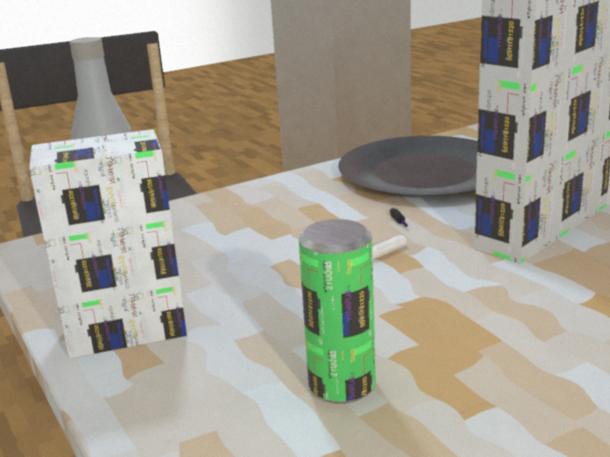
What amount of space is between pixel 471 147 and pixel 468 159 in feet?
0.104

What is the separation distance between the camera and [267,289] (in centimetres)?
78.7

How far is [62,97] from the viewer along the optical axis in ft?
6.792

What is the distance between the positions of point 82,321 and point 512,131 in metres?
0.427

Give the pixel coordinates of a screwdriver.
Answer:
(388, 246)

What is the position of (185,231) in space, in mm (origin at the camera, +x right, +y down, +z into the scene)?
(-137, 4, 926)

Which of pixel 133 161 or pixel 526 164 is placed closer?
pixel 133 161

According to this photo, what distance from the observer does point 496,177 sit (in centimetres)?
78.9

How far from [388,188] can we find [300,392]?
15.98 inches

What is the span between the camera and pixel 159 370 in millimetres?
670

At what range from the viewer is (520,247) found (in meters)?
0.797

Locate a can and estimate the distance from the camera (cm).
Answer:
(339, 309), 57.5 cm

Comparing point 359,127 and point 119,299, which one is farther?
point 359,127

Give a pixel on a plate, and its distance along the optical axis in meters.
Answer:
(414, 165), 1.072 meters

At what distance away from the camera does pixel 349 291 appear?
570 millimetres

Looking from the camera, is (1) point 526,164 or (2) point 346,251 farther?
(1) point 526,164

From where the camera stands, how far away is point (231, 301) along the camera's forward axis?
769 mm

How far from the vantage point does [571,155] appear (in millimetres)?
823

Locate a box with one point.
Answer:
[109, 240]

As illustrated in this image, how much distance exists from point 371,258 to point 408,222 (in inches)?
13.48

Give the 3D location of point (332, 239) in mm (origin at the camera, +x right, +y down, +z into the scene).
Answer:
(19, 8, 566)
